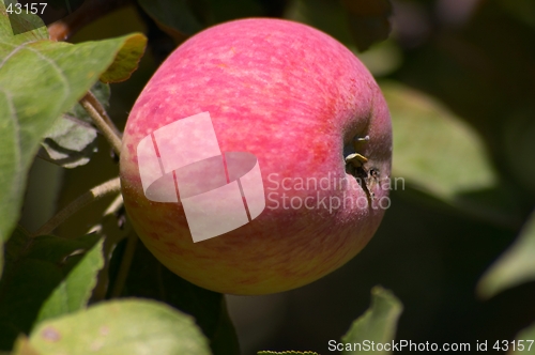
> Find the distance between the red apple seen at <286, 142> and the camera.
Roughly 21.4 cm.
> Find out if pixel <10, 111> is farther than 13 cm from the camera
yes
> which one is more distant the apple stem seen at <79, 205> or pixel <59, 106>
The apple stem seen at <79, 205> is further away.
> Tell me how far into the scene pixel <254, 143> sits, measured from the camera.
Roughly 21.2 cm.
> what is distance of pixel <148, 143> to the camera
The depth is 21.9 cm.
